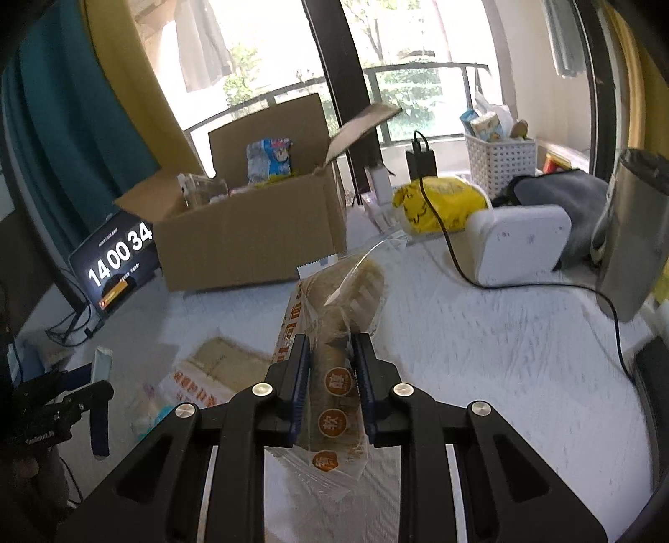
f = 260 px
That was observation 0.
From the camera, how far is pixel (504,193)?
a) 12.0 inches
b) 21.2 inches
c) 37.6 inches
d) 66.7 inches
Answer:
a
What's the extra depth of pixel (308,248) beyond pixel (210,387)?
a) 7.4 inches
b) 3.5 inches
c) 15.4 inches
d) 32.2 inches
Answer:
b
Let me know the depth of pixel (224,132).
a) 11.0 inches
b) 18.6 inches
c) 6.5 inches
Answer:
b
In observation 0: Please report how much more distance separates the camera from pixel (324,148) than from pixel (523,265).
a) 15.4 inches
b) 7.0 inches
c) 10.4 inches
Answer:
c
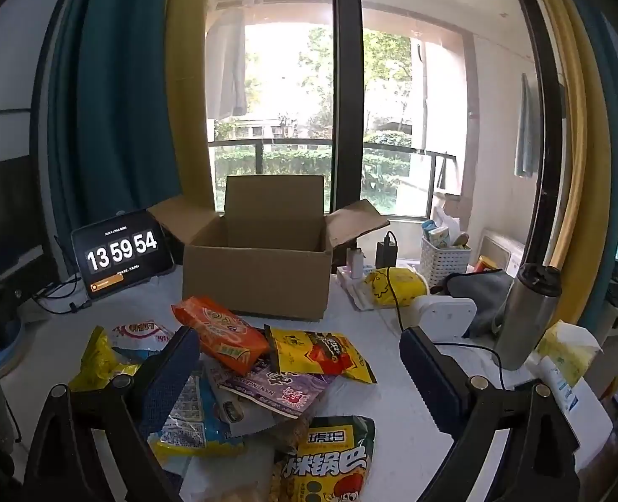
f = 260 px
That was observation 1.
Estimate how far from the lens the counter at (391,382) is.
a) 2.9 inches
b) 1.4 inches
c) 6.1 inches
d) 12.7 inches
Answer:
d
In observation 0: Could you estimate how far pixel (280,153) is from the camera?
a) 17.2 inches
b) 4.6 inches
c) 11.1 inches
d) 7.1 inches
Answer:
a
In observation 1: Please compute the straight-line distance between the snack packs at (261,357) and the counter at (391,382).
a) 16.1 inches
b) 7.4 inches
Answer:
b
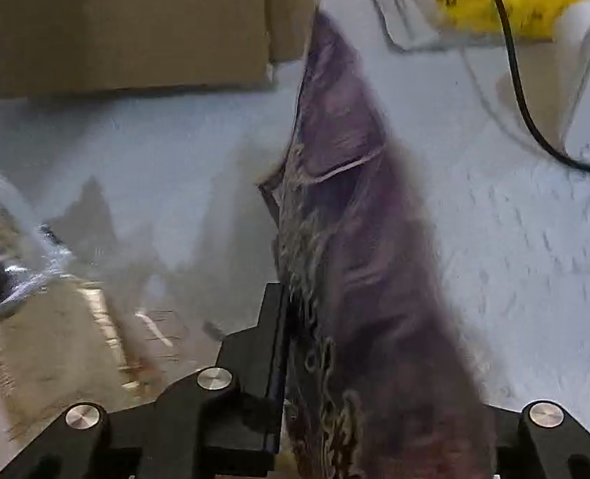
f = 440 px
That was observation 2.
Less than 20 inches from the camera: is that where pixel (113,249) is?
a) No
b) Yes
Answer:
b
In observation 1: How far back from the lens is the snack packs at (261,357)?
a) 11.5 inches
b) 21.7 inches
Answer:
a
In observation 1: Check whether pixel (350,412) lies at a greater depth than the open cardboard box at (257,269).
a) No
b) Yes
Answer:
a
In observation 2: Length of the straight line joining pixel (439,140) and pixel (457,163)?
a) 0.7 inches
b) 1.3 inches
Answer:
a
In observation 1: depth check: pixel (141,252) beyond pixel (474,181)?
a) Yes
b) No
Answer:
b
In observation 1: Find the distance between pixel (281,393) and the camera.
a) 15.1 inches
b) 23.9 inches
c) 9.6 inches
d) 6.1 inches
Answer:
c
